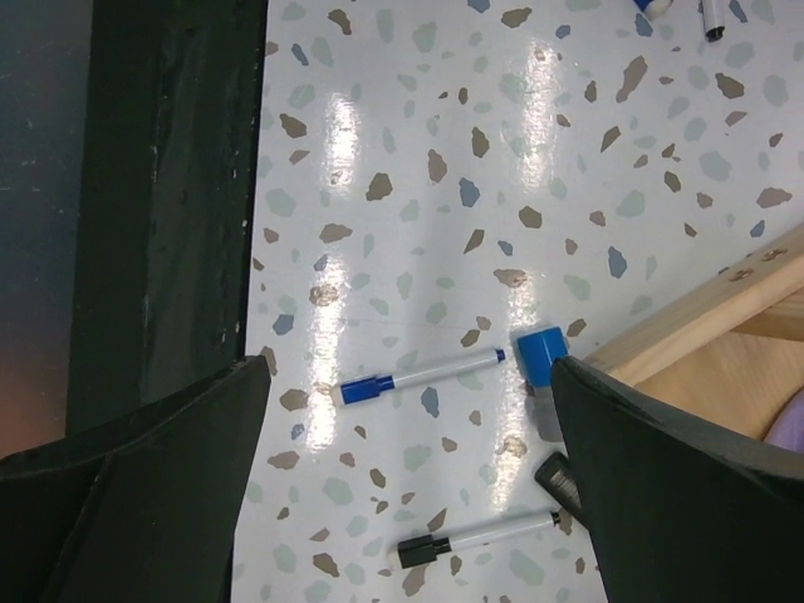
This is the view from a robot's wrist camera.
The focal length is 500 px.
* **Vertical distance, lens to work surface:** 0.32 metres.
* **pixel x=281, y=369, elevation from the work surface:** 0.00 metres.
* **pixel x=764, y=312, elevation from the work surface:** 0.05 metres.
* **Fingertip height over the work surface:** 0.17 metres.
